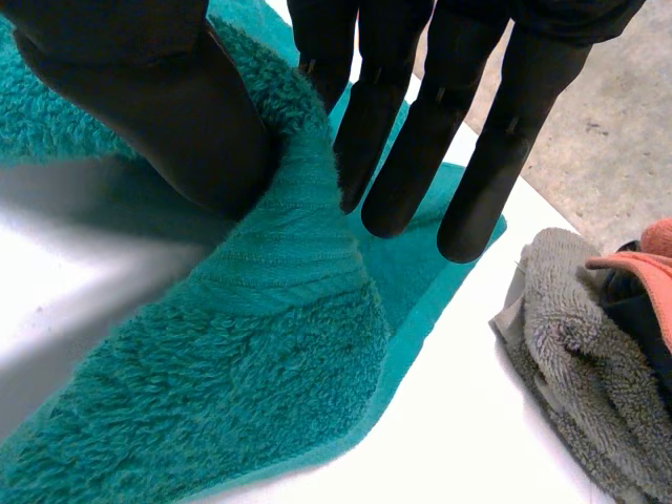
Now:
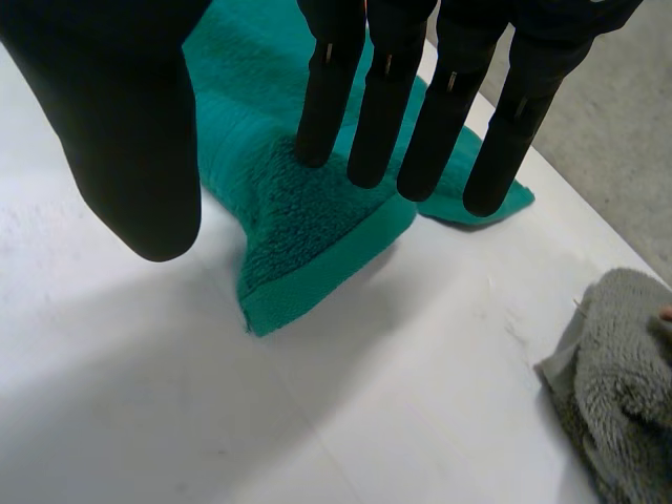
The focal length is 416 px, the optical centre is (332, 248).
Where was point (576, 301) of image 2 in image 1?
[517, 262]
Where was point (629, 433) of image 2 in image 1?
[572, 366]
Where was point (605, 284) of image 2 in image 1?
[538, 242]
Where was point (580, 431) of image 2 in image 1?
[531, 372]
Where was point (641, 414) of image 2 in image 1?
[580, 349]
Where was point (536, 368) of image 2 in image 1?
[490, 323]
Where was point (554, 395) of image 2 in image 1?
[507, 345]
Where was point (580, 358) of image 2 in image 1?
[527, 309]
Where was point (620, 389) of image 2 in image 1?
[562, 330]
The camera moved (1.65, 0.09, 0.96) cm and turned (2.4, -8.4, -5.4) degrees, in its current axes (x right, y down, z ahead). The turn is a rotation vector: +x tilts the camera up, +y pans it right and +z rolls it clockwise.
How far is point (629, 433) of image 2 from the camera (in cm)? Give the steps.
In image 1: (572, 366)
Lens distortion: small
Corrected for the turn = (572, 366) rotated by (-2.4, 8.4, 5.4) degrees = (651, 426)
Disparity in x = 651 - 629 = 22 px
Pixels from centre = 651 - 332 = 319 px
Depth = (focal length * move right - pixels from centre * move ahead) / disparity = (416 * 1.65 - 319 * 0.96) / 22 = (686.4 - 306.24) / 22 = 380.16 / 22 = 17.3 cm
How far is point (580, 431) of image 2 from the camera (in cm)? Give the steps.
In image 1: (531, 372)
Lens distortion: small
Corrected for the turn = (531, 372) rotated by (-2.4, 8.4, 5.4) degrees = (601, 426)
Disparity in x = 601 - 580 = 21 px
Pixels from centre = 601 - 332 = 269 px
Depth = (focal length * move right - pixels from centre * move ahead) / disparity = (416 * 1.65 - 269 * 0.96) / 21 = (686.4 - 258.24) / 21 = 428.16 / 21 = 20.4 cm
